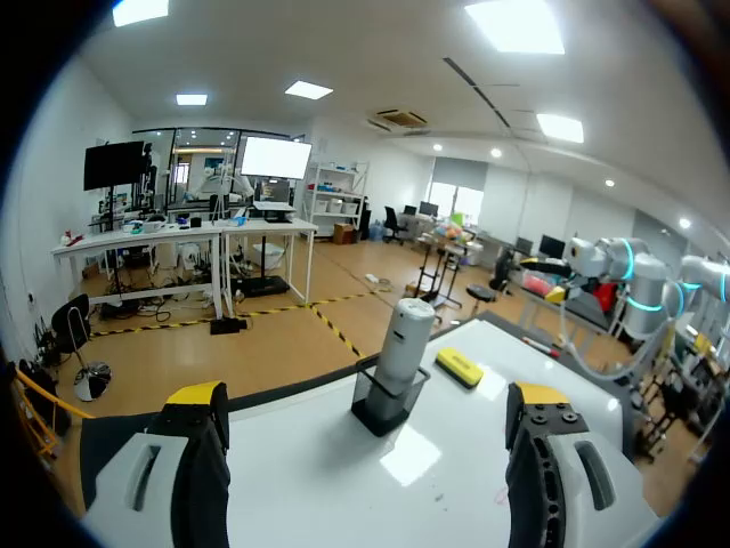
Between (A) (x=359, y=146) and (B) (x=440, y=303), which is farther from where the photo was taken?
(A) (x=359, y=146)

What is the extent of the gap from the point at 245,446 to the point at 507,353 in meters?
0.625

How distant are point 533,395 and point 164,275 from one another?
3.204 metres

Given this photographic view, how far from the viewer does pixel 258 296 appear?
2.177m

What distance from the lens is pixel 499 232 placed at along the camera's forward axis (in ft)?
14.165

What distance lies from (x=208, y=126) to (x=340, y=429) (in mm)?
6001

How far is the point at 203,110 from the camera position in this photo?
2.970m

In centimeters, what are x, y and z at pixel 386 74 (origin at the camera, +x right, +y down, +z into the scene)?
(17.9, -242.2, 203.7)

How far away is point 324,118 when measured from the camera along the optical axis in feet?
13.079

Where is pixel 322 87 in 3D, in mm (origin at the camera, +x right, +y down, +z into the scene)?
(-682, -2746, 2526)

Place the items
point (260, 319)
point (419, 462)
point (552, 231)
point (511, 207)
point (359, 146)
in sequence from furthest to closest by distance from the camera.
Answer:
point (359, 146) → point (511, 207) → point (552, 231) → point (260, 319) → point (419, 462)

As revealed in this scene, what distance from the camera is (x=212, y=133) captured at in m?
3.704

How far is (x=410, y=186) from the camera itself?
551.1 cm

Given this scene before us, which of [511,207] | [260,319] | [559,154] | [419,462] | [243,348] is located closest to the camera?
[419,462]

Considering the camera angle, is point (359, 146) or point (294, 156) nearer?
point (294, 156)

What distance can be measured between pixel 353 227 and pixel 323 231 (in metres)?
0.606

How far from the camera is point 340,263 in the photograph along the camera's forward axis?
3.506 m

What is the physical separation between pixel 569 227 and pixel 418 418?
474.2cm

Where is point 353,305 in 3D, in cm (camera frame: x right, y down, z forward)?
(-17.5, 22.6, 238.1)

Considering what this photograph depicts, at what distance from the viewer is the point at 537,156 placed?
3.021 meters

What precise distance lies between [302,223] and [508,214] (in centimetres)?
401.8

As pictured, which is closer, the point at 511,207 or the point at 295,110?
the point at 295,110

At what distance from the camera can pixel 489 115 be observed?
246.5cm
